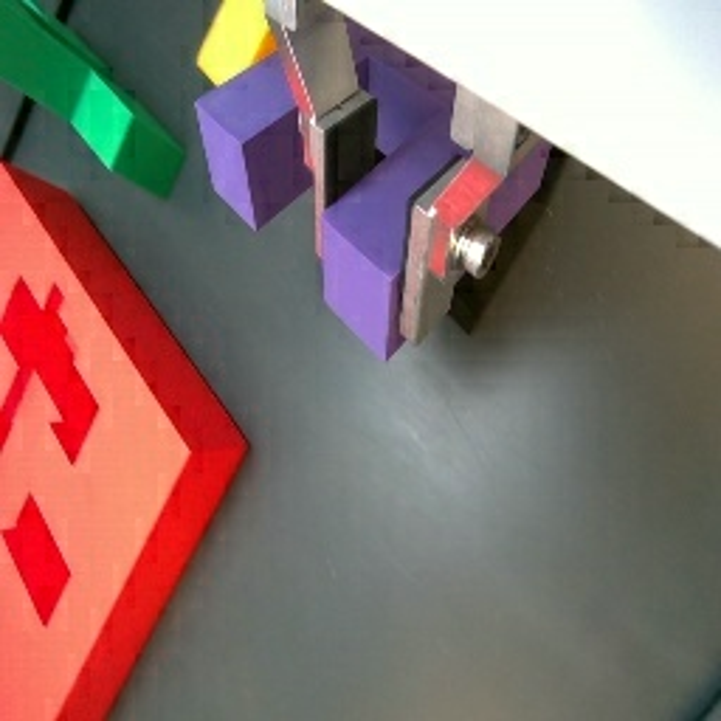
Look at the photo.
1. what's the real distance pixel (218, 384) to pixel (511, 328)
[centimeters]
about 18.0 cm
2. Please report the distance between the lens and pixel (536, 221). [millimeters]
about 212 mm
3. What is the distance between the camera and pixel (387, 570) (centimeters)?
about 23.4 cm
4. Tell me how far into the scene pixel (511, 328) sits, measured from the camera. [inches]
about 8.6 in
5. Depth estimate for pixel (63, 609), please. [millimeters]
about 253 mm
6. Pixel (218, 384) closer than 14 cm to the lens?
no
